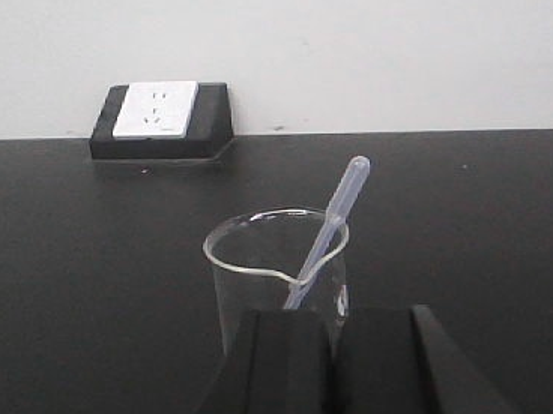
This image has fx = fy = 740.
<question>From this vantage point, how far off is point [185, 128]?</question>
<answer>84.8 cm</answer>
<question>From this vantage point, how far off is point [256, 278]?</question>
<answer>36.0 cm</answer>
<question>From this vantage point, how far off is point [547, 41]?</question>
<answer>79.1 cm</answer>
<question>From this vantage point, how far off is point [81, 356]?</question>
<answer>48.4 cm</answer>
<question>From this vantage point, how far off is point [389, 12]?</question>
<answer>81.7 cm</answer>
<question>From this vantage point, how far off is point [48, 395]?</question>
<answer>44.9 cm</answer>
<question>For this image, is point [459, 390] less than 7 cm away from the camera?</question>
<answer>No</answer>
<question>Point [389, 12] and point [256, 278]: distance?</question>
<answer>54.0 cm</answer>
